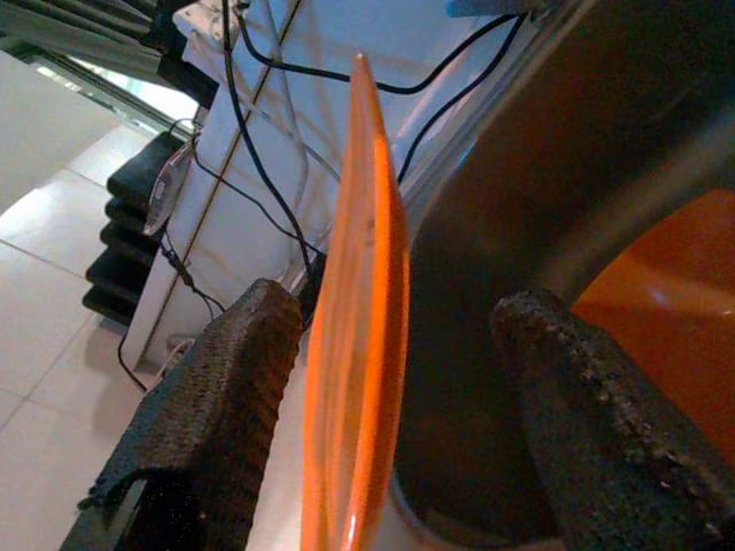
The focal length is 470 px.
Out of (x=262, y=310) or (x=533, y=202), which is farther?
(x=533, y=202)

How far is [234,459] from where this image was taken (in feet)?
0.22

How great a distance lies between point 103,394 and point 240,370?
981 millimetres

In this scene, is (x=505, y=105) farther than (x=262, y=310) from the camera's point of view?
Yes

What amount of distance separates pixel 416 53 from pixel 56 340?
884mm

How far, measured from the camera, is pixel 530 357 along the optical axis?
8.7cm

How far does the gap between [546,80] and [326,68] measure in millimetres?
229

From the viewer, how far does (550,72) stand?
0.39 metres

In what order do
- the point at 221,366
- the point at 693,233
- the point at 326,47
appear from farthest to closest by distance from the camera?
the point at 326,47 → the point at 693,233 → the point at 221,366

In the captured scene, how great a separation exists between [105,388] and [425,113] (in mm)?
806

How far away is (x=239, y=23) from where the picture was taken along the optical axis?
1.522ft

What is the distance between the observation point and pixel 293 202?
0.60 meters

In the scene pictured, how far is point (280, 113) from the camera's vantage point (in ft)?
1.72

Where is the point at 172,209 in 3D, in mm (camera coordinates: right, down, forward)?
(-268, -80, 634)

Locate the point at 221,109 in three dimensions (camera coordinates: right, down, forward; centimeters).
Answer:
(-16.7, -18.2, 52.7)

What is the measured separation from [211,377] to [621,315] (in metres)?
0.36

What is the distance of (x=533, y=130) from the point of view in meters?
0.42

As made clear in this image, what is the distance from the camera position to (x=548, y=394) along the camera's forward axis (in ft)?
0.26

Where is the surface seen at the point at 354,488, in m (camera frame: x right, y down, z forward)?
(-0.002, 0.038, 0.077)

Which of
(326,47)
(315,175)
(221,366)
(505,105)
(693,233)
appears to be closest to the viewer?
(221,366)

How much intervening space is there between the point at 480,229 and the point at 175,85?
42.8 cm

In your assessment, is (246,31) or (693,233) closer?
(693,233)

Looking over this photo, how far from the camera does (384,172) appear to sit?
100 mm
